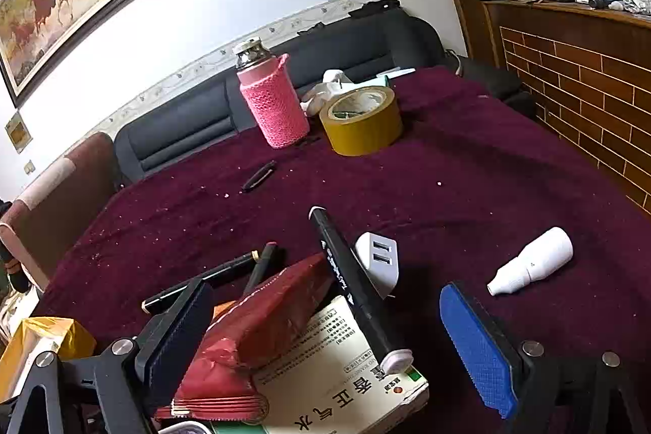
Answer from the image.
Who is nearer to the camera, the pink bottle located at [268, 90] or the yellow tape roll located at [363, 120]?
the yellow tape roll
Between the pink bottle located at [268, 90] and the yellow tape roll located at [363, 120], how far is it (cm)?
17.2 centimetres
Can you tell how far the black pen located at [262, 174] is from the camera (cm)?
44.7 centimetres
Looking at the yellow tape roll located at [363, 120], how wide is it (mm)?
98 millimetres
